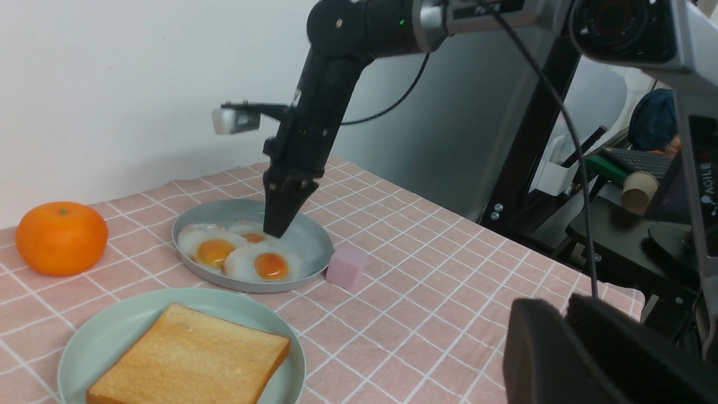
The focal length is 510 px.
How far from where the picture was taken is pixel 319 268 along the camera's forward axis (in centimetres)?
60.6

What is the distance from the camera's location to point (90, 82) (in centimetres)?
55.5

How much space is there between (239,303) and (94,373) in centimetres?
14.1

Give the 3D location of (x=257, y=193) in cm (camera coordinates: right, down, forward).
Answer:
(-16.0, -2.3, 77.2)

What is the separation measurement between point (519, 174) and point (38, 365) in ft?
2.852

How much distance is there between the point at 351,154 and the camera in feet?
3.549

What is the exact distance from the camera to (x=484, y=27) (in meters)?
0.442

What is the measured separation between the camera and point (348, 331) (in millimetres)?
546

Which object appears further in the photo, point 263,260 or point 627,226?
point 627,226

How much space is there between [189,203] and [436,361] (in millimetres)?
390

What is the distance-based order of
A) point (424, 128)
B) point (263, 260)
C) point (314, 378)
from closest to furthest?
point (314, 378) < point (263, 260) < point (424, 128)

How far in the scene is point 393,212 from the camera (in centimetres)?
85.5

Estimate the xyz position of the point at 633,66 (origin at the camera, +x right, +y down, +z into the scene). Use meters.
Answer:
(0.205, -0.107, 0.386)

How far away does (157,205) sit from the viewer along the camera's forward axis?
0.671m

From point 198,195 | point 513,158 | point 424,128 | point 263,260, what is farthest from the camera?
point 424,128

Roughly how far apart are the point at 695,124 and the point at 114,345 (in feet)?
1.641

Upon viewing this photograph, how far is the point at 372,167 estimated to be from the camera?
3.892 ft

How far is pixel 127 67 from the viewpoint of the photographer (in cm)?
58.5

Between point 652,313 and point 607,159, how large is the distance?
1.677 feet

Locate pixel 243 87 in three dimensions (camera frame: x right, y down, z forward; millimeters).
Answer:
(-177, -179, 755)

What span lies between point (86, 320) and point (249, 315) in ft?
0.465

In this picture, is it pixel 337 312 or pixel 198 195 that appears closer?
pixel 337 312

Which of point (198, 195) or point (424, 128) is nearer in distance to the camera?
point (198, 195)
